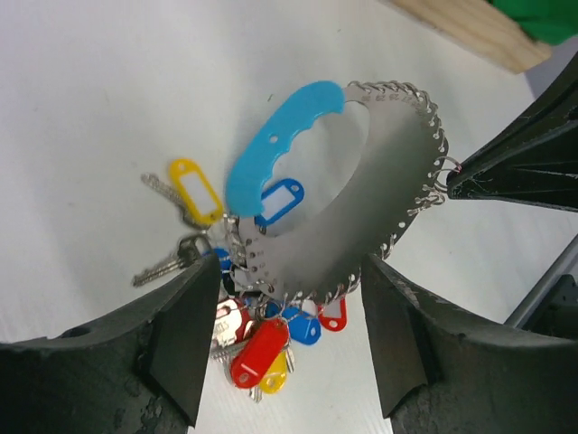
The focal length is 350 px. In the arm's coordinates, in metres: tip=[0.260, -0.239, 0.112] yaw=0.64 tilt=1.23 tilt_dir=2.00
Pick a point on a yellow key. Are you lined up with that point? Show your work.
Yellow key: at (203, 203)
Spot straight below the gripper: (213, 284)
Offset right in the picture ≈ -0.011 m
Offset up in the picture ≈ 0.053 m
Picture right, in the arm's axes = (cos(yaw), sin(yaw)) = (cos(0.64), sin(0.64)) = (0.802, 0.597)
Picture up, in the arm's axes = (-sin(yaw), cos(yaw)) = (-0.597, 0.802)
Move = offset right · picture right + offset up · picture up = -0.011 · (0.802, 0.597) + 0.053 · (-0.597, 0.802) = (-0.040, 0.036) m
Goal = tip + move = (0.260, -0.239) + (-0.040, 0.036) = (0.220, -0.203) m
Length of the move = √((-0.040)² + 0.036²) = 0.054 m
Lined up (within 0.02 m)? 0.054 ≥ 0.02, so no
